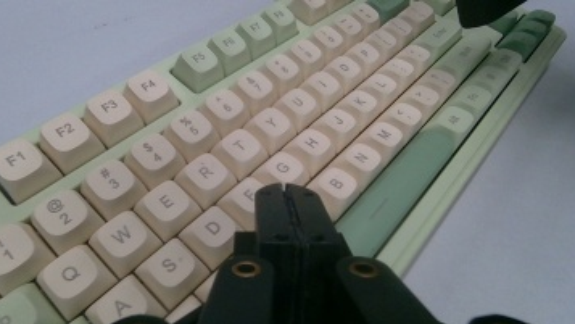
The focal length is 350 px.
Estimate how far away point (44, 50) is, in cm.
21.2
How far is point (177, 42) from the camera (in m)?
0.23
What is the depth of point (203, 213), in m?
0.12
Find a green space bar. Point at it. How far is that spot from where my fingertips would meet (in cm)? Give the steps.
Where the fingertips would meet: pixel (276, 216), depth ≈ 11.4 cm
Green space bar: pixel (371, 221), depth ≈ 13.0 cm
Forward = object depth - fingertip depth = 13.0 - 11.4 = 1.6 cm
Right of the fingertips ≈ 3.7 cm
Down from the fingertips ≈ 0.3 cm
Total distance = √(forward² + right² + down²) = √(1.6² + 3.7² + 0.3²) = 4.0 cm
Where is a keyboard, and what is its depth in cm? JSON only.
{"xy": [350, 99], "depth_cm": 16.5}
